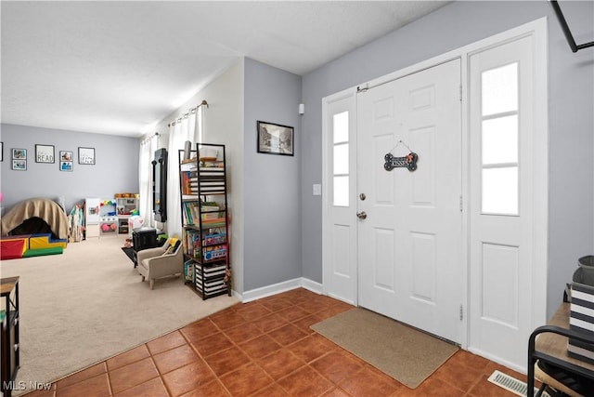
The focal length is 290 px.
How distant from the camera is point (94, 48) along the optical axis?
9.90ft

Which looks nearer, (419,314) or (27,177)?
(419,314)

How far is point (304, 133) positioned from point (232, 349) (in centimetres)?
244

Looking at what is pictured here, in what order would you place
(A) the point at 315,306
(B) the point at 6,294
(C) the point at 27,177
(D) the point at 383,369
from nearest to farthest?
(B) the point at 6,294 < (D) the point at 383,369 < (A) the point at 315,306 < (C) the point at 27,177

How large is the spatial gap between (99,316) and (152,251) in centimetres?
134

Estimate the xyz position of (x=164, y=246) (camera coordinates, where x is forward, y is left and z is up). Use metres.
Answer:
(4.28, 1.95, -0.71)

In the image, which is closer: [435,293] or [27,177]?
[435,293]

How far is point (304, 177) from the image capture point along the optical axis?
3.59 metres

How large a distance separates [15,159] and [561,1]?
9.18m

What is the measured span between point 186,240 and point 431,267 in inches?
111

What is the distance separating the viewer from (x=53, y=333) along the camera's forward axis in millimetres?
2471

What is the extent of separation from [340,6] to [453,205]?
5.92 feet

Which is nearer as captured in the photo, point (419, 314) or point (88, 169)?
point (419, 314)

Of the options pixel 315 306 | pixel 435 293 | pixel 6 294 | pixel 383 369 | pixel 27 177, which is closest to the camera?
pixel 6 294

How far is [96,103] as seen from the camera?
4.93 metres

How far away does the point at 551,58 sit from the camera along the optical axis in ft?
5.77

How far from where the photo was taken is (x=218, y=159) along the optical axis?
3.46m

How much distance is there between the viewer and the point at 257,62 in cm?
328

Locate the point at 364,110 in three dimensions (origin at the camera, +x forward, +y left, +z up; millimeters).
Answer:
(2859, -662, 867)

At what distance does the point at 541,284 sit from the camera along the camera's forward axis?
5.90ft

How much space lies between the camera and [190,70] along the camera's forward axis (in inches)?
141

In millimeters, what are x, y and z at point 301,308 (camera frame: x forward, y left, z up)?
(2977, -43, -1121)

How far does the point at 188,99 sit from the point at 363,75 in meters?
3.01
